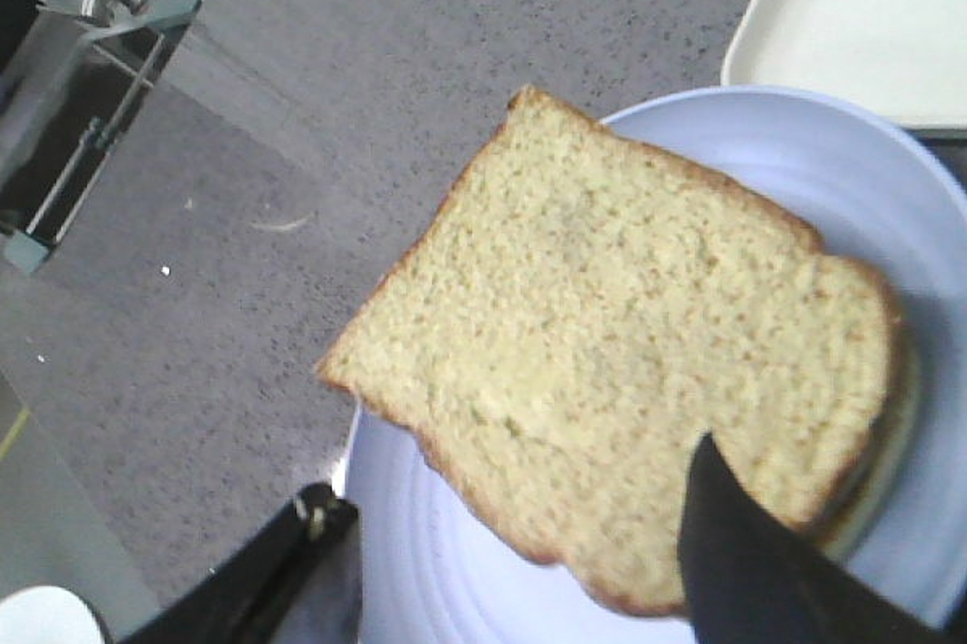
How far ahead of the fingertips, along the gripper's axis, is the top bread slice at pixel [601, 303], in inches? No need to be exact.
4

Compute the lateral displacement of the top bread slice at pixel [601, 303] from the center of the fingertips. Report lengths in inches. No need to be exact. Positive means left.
-1

